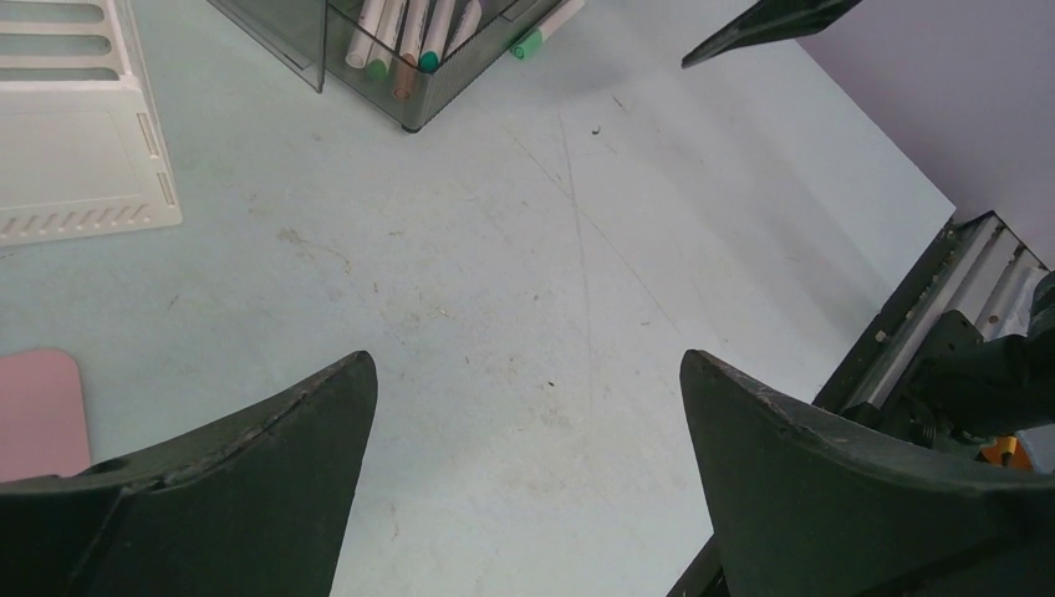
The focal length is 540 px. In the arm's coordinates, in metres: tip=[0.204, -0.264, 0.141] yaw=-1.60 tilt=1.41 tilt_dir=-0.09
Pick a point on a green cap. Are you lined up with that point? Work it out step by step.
Green cap: at (529, 44)
Going straight down, the gripper lands at: (426, 464)
Gap right in the image ≈ 0.046 m
Gap up in the image ≈ 0.320 m
Image right, in the arm's axes = (cos(yaw), sin(yaw)) = (cos(-1.60), sin(-1.60)) = (-0.029, -1.000)
Image up, in the arm's axes = (-sin(yaw), cos(yaw)) = (1.000, -0.029)
Move = gap right × image right + gap up × image up = 0.046 × (-0.029, -1.000) + 0.320 × (1.000, -0.029) = (0.319, -0.055) m
Target = tip + move = (0.204, -0.264) + (0.319, -0.055) = (0.523, -0.319) m
Length of the move = √(0.319² + (-0.055)²) = 0.324 m
Lined up (within 0.02 m)? 0.324 ≥ 0.02, so no
